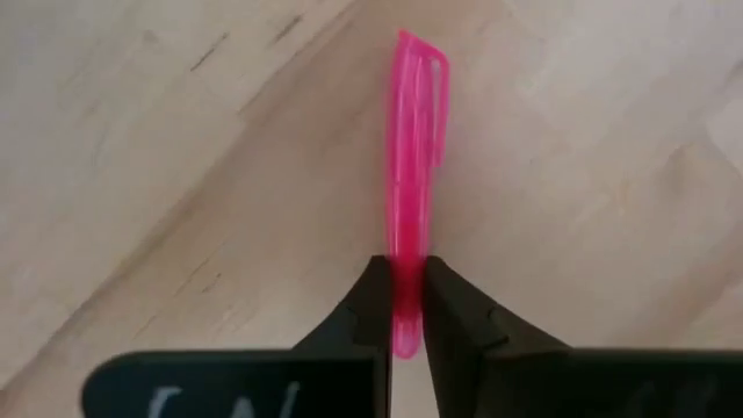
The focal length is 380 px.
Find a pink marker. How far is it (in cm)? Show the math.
Position in the image: (419, 98)
Edges: (393, 347), (424, 43)
Apparent size = sqrt((424 - 393)**2 + (347 - 43)**2) = 306 px
Real size ~ 8.0 cm
Depth = focal length * real size / apparent size = 380 * 8.0 / 306 = 9.9 cm
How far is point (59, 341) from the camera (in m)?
0.103
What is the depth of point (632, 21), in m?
0.096
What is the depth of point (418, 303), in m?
0.100
